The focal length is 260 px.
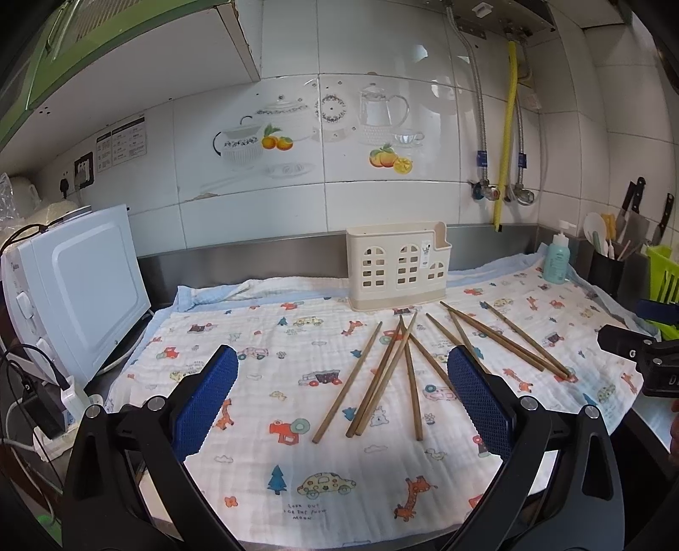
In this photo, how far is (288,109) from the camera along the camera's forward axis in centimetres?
45.5

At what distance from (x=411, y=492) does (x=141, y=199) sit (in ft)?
2.320

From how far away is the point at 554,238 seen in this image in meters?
0.504

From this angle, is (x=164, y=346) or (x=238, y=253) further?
(x=238, y=253)

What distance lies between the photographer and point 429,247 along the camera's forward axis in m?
0.438

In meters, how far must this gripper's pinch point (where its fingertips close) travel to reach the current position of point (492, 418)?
0.082

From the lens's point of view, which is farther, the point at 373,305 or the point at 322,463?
the point at 373,305

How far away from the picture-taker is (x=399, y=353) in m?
0.346

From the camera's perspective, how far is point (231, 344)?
1.247ft

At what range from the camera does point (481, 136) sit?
502 millimetres

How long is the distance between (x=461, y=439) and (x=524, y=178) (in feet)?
2.321

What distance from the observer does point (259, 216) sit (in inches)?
20.86

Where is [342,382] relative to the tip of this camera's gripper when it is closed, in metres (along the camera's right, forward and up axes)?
(0.000, 0.177, -0.100)

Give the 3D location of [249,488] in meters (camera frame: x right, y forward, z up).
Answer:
(-0.084, 0.167, -0.195)

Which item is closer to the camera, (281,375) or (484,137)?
(281,375)

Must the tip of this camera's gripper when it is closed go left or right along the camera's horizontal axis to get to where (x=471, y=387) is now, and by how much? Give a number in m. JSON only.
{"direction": "right", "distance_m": 0.049}

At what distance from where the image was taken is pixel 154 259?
49.7 cm

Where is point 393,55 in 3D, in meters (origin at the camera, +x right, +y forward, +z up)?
(0.117, 0.433, 0.499)

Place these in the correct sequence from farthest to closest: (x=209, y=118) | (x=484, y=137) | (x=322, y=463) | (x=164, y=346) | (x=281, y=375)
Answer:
1. (x=484, y=137)
2. (x=209, y=118)
3. (x=164, y=346)
4. (x=281, y=375)
5. (x=322, y=463)

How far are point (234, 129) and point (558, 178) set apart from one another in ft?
2.789

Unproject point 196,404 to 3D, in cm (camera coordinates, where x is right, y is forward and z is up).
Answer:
(-4.8, 6.8, -4.3)

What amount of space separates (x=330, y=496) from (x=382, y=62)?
0.728 m

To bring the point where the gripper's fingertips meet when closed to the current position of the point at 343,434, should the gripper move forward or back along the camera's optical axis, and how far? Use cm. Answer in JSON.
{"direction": "forward", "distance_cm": 10.4}

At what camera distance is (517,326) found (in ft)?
1.222

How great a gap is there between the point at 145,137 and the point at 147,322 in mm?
417

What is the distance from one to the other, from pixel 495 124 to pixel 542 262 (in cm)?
40.4

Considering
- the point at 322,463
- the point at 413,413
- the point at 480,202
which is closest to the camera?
the point at 322,463
